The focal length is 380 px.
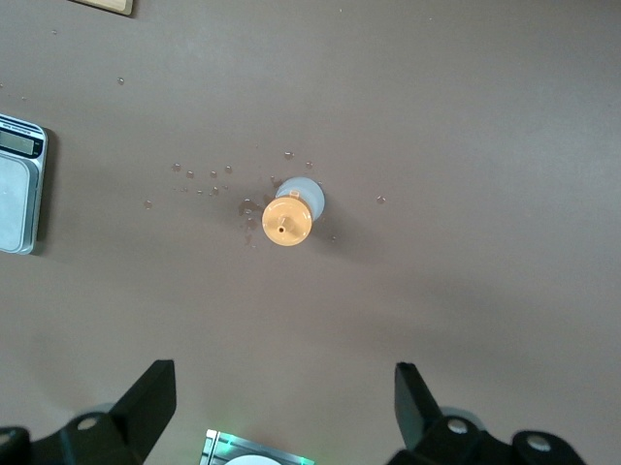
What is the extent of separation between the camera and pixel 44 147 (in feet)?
1.794

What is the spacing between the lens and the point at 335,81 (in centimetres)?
51.5

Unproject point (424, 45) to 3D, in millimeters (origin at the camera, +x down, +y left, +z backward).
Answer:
(-252, -149, -496)

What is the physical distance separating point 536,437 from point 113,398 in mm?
733

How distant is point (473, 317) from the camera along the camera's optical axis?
571 mm

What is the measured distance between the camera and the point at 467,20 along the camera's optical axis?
48.7cm

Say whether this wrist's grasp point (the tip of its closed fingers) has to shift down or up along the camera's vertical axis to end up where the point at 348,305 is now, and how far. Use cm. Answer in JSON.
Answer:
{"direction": "down", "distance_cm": 5.1}

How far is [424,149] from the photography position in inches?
20.65

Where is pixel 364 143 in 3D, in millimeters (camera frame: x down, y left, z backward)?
(-127, -72, -529)

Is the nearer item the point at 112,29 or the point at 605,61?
the point at 605,61

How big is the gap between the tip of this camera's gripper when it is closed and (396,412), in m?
0.048

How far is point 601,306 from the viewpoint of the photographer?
0.552 m

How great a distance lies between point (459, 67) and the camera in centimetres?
49.9

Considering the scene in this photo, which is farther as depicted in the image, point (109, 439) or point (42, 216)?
point (42, 216)

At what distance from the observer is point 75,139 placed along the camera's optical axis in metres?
0.561

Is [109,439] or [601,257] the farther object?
[601,257]

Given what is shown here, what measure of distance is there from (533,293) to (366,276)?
0.249 meters

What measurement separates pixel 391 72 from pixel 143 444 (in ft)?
1.665

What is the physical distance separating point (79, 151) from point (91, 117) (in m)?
0.056

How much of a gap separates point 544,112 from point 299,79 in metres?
0.336

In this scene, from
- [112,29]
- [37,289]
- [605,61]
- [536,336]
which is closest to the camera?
[605,61]

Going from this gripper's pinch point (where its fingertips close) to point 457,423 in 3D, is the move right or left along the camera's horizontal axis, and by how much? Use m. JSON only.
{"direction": "right", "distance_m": 0.051}

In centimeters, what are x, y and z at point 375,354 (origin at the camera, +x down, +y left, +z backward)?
(19.1, -10.0, -59.7)

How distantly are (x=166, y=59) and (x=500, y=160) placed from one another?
0.489 metres

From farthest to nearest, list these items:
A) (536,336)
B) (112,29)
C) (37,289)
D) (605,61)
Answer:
(37,289)
(536,336)
(112,29)
(605,61)

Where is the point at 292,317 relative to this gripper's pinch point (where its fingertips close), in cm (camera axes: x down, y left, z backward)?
(7.2, 2.1, -43.1)

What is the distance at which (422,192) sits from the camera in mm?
537
